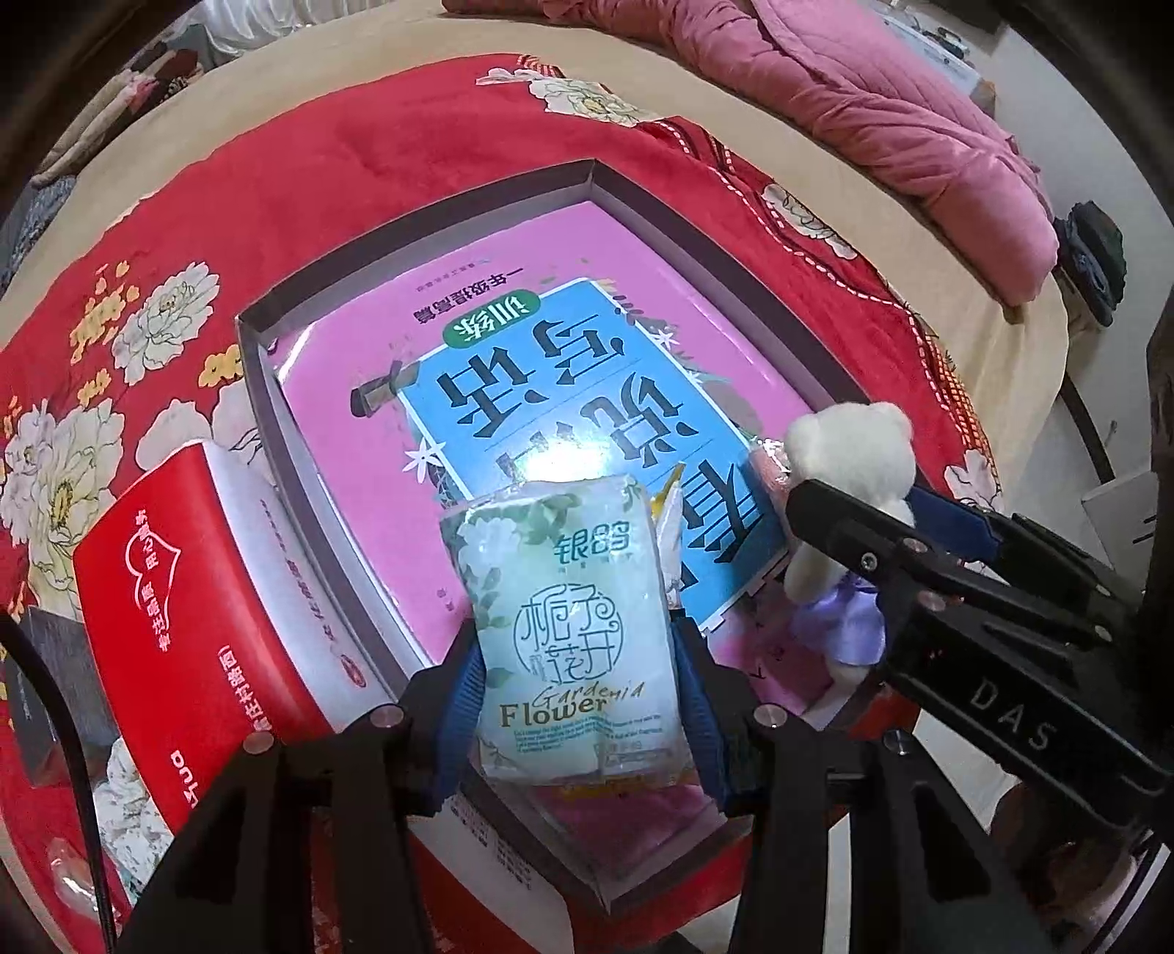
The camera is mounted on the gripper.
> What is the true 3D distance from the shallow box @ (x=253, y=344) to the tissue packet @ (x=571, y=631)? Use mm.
199
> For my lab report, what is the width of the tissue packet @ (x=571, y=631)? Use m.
0.043
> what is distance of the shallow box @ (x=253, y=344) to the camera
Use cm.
16.1
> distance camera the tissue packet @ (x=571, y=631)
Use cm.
9.5
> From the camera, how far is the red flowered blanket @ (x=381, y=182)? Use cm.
23.1
